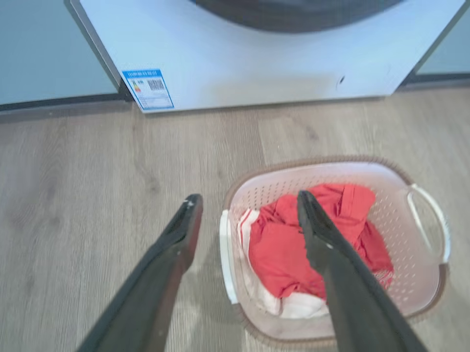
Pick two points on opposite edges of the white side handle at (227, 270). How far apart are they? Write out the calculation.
Physical span: about 10.9 cm
Opposite edges: (222, 212), (231, 303)
Span in pixels = sqrt((231 - 222)^2 + (303 - 212)^2) = 91 px
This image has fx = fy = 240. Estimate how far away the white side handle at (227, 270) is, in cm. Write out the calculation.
Depth = focal length * physical span / span in pixels = 240 * 10.9 / 91 = 28.7 cm
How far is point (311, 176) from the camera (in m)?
0.399
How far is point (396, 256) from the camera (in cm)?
39.1
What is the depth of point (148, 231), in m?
0.450
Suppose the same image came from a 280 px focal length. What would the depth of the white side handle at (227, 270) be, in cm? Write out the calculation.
Depth = focal length * physical span / span in pixels = 280 * 10.9 / 91 = 33.5 cm
